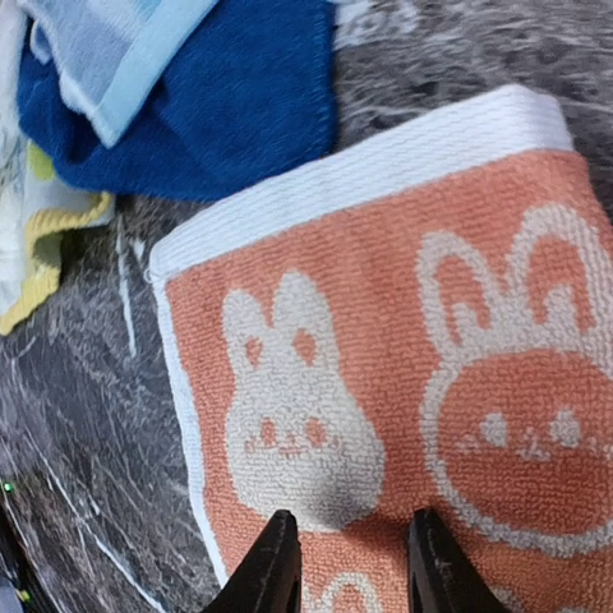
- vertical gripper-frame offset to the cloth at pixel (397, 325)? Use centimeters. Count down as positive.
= -4.5
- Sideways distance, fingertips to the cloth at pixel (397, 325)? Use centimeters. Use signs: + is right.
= 0.9
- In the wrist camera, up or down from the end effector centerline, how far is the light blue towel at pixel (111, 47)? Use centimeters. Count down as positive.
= -11.6
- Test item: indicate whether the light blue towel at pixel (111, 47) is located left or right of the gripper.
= left
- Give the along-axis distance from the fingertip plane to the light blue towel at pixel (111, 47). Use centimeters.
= 7.6
